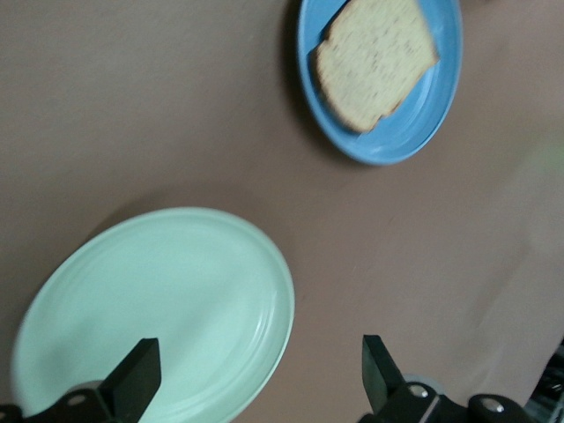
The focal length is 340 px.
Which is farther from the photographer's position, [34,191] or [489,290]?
[489,290]

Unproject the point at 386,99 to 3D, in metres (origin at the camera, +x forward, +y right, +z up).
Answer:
(0.318, 0.095, 0.109)

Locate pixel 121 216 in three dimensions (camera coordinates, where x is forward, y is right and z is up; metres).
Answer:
(0.245, -0.118, -0.001)

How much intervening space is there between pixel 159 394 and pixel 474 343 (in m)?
0.49

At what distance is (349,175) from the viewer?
0.34 metres

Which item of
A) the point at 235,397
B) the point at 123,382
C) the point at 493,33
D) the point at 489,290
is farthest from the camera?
the point at 489,290

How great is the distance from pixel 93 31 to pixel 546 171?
2.112 feet

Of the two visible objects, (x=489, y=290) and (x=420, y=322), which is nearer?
(x=420, y=322)

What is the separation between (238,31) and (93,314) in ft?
0.77

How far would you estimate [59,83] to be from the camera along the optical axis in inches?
8.37

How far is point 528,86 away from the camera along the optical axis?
1.553 feet

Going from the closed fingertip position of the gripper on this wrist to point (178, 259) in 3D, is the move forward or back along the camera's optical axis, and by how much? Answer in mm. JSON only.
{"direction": "forward", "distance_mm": 101}

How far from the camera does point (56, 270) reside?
0.715 ft

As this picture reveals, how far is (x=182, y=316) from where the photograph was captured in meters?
0.28

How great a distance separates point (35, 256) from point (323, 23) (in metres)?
0.28

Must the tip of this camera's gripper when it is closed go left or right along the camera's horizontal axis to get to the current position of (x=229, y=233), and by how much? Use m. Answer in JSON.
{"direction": "left", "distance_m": 0.034}

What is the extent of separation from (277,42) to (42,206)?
21.2 centimetres

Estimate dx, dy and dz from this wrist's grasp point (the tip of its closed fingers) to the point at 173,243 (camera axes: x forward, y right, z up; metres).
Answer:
(0.095, -0.074, 0.041)

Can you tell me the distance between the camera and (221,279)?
28.7 centimetres

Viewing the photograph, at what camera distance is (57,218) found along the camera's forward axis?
226 millimetres

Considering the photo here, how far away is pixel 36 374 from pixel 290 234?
0.21 metres

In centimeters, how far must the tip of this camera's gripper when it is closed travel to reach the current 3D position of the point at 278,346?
16.5

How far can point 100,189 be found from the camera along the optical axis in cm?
23.5

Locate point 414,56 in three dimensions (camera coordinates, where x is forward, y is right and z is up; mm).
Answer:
(326, 125, 153)

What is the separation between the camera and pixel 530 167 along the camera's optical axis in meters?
0.52

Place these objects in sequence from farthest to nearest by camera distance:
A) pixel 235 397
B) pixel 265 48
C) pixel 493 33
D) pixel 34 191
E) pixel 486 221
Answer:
pixel 486 221
pixel 493 33
pixel 235 397
pixel 265 48
pixel 34 191

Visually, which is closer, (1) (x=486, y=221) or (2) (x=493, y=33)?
(2) (x=493, y=33)
